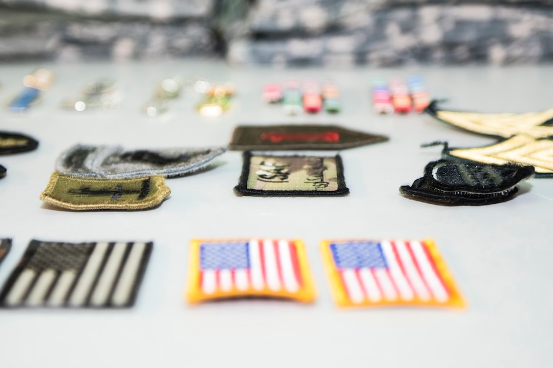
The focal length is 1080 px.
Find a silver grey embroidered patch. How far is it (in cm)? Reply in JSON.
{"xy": [134, 161], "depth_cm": 52.3}
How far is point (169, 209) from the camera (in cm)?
48.1
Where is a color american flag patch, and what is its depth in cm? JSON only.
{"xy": [388, 274], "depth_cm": 41.9}
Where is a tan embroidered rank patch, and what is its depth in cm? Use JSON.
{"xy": [104, 193], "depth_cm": 48.7}
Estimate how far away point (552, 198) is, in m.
0.483
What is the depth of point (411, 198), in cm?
48.5
